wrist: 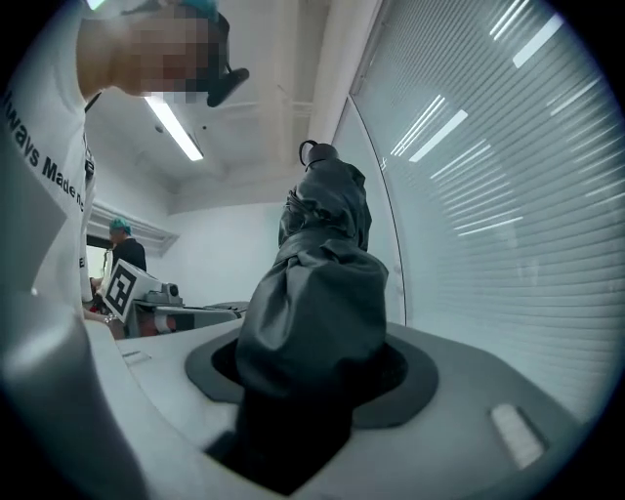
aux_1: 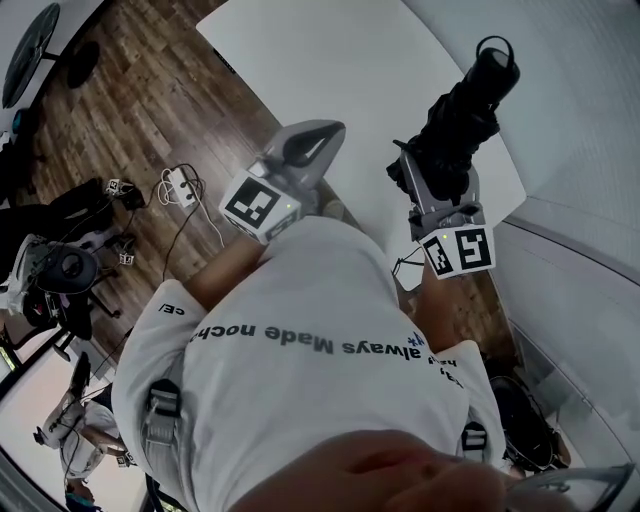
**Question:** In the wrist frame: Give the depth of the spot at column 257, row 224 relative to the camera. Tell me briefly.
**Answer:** 2.59 m.

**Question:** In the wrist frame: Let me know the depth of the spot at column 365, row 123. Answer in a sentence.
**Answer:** That's 0.70 m.

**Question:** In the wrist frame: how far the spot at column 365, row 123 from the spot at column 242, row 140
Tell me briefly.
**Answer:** About 2.39 m, straight-line.

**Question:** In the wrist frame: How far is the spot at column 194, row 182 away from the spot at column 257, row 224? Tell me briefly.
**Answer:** Approximately 1.96 m.

